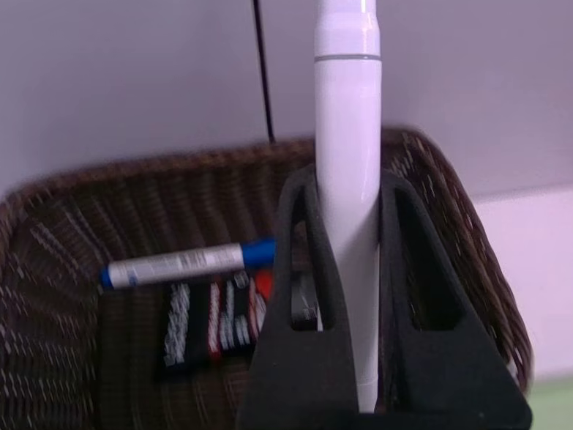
Query: So is the white marker seen at x=347, y=154 further from the camera than 0.07 metres, would you say?
Result: yes
Query: I want to know how far the black squeeze tube seen at x=211, y=323 is from the white marker seen at x=347, y=154. (Unit: metres) Number only.
Result: 0.246
Query: How far off is the spot at pixel x=160, y=403 from whoever took this picture in metres? Number only.
Result: 0.328
Query: What's the depth to the spot at pixel x=34, y=358 in metres? Number only.
Result: 0.294
Query: Please tell me the depth of the spot at pixel x=225, y=168 as seen from the camera. (Unit: metres) Number only.
Result: 0.326
